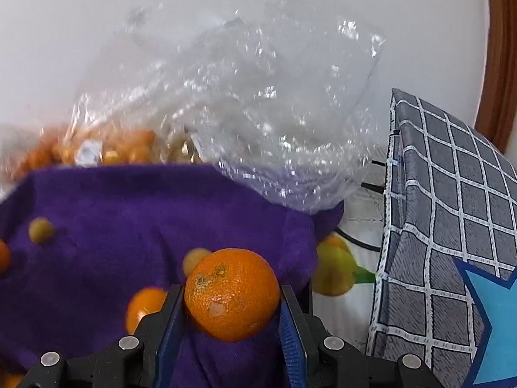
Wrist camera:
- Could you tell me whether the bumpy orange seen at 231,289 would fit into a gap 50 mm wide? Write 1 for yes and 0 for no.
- 1
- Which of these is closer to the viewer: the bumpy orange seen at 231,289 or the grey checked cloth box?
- The bumpy orange
